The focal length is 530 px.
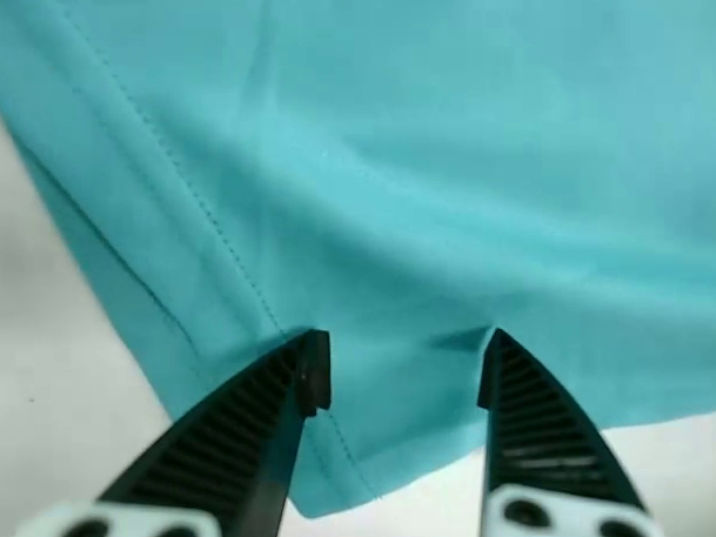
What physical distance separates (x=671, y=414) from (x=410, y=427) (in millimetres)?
73

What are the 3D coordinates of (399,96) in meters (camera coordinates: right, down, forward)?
(0.009, -0.037, 0.114)

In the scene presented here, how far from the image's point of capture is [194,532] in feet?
0.233

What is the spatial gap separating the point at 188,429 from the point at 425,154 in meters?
0.074

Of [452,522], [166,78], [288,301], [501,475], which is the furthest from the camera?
[452,522]

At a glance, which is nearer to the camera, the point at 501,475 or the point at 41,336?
the point at 501,475

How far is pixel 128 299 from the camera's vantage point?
0.416ft

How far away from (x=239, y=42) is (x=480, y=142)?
5.5 cm

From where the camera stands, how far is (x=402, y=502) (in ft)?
0.553

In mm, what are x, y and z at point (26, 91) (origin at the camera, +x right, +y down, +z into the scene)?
(-65, -35, 105)

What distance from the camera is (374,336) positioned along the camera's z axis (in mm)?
133

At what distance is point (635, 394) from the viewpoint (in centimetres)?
14.5

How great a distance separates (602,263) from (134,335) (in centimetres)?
11.7

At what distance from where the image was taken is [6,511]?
163 millimetres

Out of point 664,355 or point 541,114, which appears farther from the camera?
point 664,355

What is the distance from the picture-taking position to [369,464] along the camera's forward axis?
148mm

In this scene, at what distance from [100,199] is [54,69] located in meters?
0.026

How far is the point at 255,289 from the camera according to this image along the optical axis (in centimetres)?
12.5

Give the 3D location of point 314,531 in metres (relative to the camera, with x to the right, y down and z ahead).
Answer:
(-0.014, 0.086, 0.173)

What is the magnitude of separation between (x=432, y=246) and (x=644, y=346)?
6.4cm

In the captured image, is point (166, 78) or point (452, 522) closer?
point (166, 78)

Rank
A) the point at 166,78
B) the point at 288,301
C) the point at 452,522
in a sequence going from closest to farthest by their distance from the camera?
the point at 166,78, the point at 288,301, the point at 452,522

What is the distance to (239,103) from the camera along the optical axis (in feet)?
0.360
